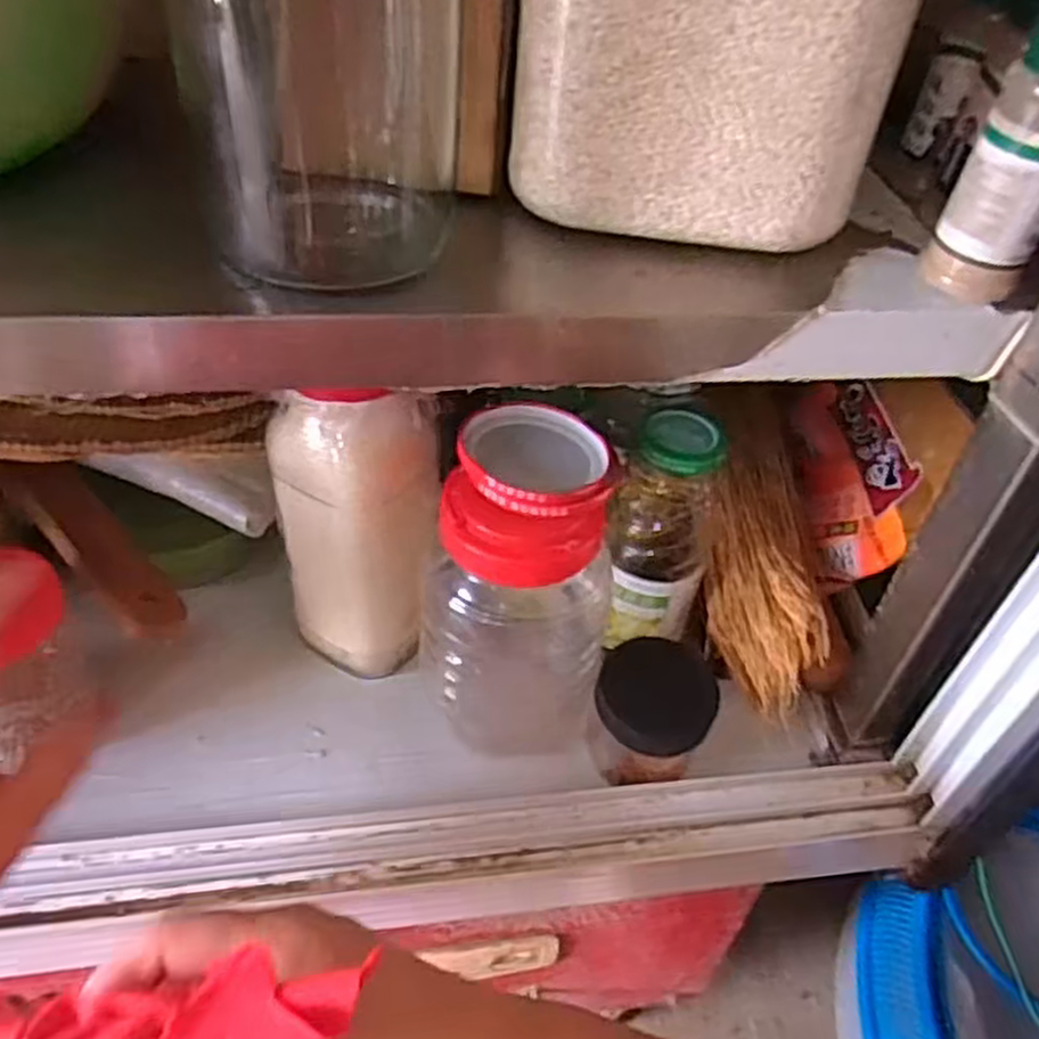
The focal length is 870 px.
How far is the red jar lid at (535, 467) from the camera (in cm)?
41.3
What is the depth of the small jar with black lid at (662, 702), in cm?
47.3
